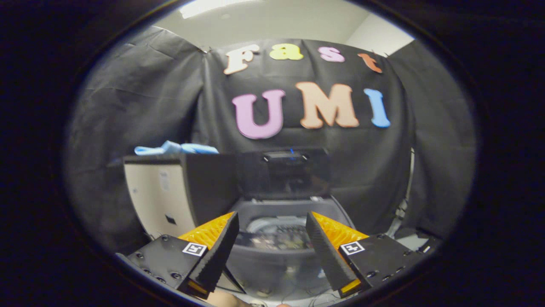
1. Which is farther out, point x=389, y=136 or point x=169, y=192? Reply in plain English.
Point x=389, y=136 lies farther out.
2. For this image, determine the depth of point x=309, y=81. Use cm. Reply in plain English.
Somewhere near 69.0 cm.
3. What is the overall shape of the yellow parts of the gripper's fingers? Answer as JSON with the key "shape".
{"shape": "triangular"}
4. Range to the spot near x=276, y=234, in cm? Reply in plain English.
Somewhere near 31.2 cm.
5. Determine whether point x=243, y=56 is positioned farther from the camera than point x=253, y=221. Reply YES or NO.
YES
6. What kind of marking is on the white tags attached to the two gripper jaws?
Black-and-white fiducial marker patterns
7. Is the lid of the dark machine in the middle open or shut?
The lid is open.
